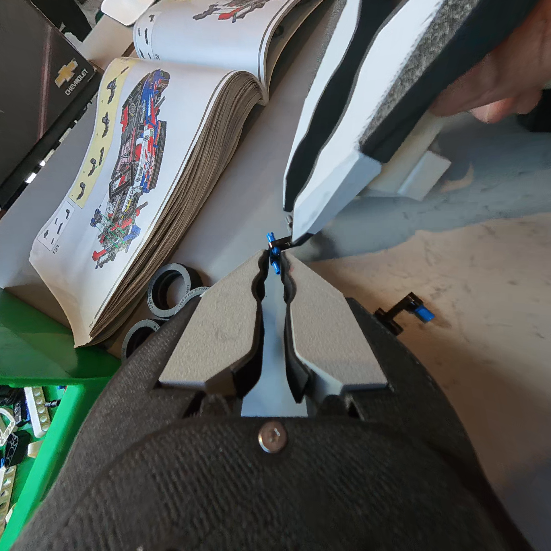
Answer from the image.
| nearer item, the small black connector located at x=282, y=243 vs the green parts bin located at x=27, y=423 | the small black connector |
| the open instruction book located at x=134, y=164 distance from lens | 0.214 metres |
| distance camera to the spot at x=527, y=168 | 0.123 metres |
